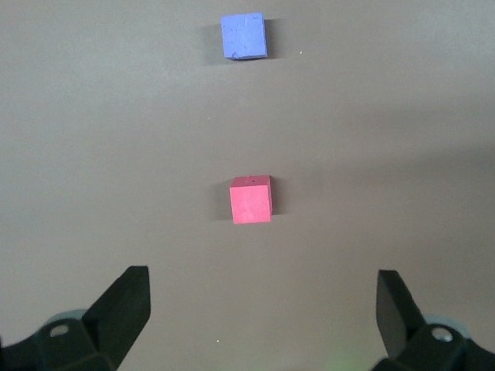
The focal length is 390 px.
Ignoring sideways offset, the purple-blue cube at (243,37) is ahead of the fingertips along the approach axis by 40.4 centimetres.
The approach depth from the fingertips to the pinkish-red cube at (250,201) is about 42.4 centimetres.
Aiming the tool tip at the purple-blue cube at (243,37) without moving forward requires 5.5 centimetres left and 18.2 centimetres up.
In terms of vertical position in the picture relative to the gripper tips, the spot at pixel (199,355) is further down.
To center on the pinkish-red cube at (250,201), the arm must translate left.
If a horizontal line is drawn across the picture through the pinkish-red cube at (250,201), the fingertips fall below it.
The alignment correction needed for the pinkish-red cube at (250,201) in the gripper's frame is 4.8 centimetres left and 6.1 centimetres down.
